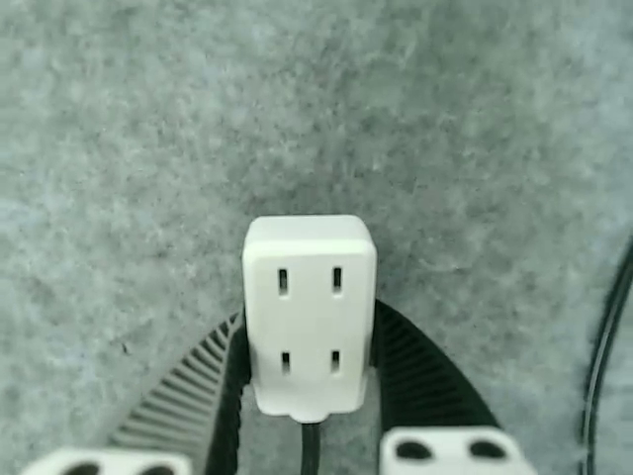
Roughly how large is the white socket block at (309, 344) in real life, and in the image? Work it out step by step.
Physical span ≈ 4.8 cm
Endpoints: (309, 216), (309, 422)
Span in the image = 422 − 216 = 206 px
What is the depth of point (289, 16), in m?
0.101
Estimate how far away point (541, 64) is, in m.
0.101
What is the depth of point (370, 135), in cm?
10.9
